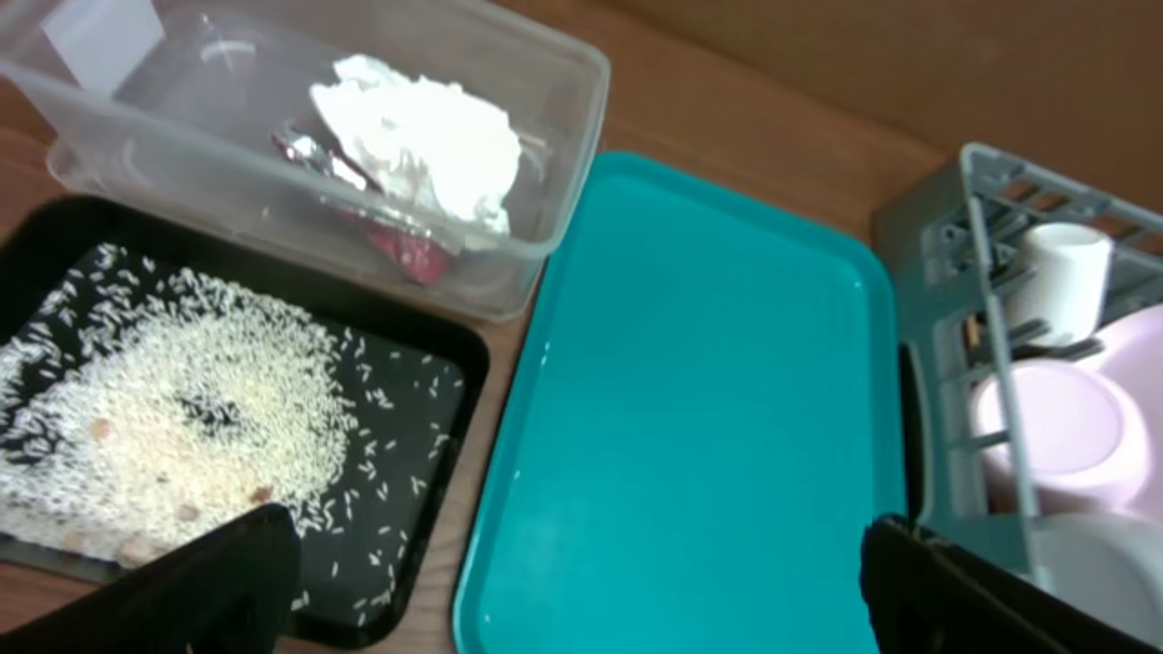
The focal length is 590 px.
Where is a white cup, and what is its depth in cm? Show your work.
Pixel: (1063, 247)
Opposite edges: (1045, 345), (1073, 223)
Apparent span = √((1073 − 1045)² + (345 − 223)²) = 125 px
Real span ≈ 10.3 cm
Depth = focal length × real span ÷ apparent span = 590 × 10.3 ÷ 125 = 48.6 cm
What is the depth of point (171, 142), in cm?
31.0
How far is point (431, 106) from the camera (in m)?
0.435
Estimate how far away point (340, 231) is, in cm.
40.2
